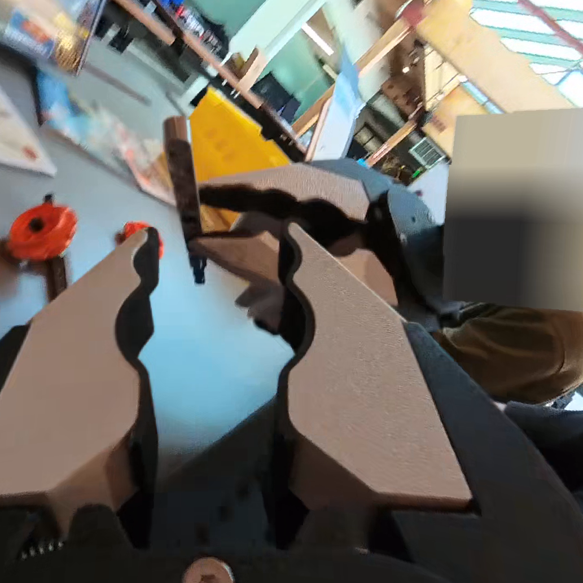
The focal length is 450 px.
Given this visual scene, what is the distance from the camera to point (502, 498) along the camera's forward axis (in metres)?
0.069

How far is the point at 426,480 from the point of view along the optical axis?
70 millimetres

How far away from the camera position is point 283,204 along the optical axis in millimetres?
196

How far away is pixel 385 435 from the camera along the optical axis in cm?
7.5

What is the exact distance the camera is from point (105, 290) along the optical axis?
0.321ft

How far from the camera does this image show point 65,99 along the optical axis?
0.430 meters

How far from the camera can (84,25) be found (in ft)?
1.365

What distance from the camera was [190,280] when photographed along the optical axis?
1.314ft

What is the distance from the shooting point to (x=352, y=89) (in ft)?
5.308
